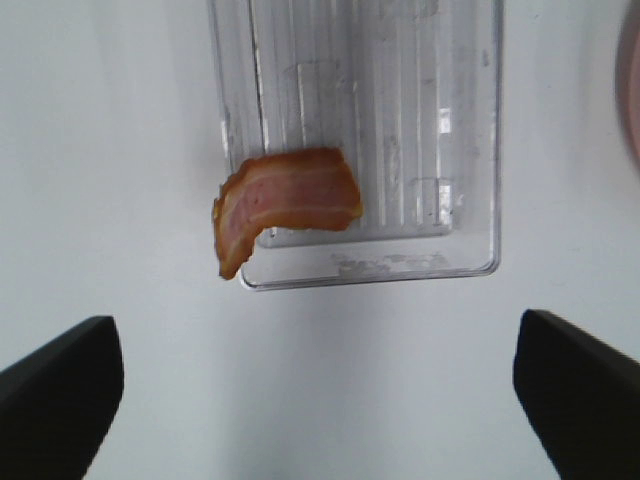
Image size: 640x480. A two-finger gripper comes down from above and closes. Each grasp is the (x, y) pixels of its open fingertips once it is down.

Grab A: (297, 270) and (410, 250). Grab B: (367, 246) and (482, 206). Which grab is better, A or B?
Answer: A

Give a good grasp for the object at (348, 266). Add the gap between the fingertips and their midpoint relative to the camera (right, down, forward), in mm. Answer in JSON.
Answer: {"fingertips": [[278, 261], [427, 259]], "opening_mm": 85, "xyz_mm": [20, 24, 280]}

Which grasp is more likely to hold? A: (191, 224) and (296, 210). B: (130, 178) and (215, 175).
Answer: A

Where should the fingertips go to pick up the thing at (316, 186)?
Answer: [[199, 233], [267, 232]]

